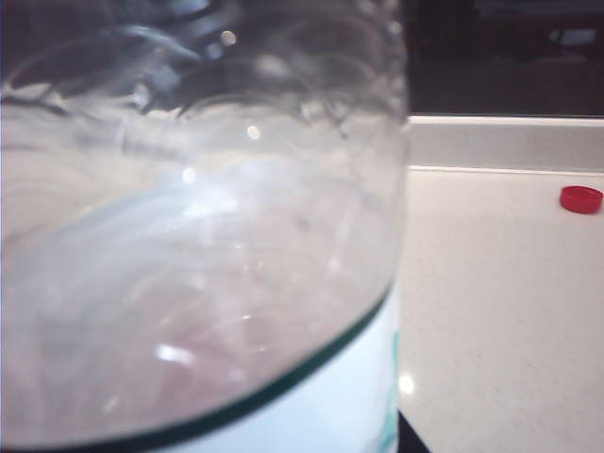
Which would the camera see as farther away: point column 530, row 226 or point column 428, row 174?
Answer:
Point column 428, row 174.
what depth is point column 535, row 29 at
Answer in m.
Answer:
0.395 m.
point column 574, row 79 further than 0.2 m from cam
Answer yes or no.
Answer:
Yes.
